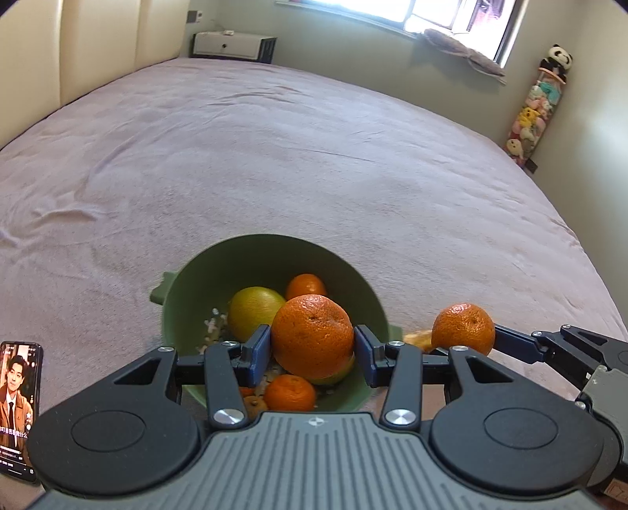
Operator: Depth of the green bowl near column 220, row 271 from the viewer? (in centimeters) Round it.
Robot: About 29 centimeters from the camera.
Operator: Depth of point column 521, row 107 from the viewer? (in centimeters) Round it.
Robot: About 181 centimeters from the camera.
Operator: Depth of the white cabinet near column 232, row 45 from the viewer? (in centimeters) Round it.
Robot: About 144 centimeters from the camera.
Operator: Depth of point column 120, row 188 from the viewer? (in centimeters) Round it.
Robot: About 40 centimeters from the camera.
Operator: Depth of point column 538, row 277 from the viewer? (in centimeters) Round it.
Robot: About 52 centimeters from the camera.
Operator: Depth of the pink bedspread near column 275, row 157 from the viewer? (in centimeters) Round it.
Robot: About 57 centimeters from the camera.
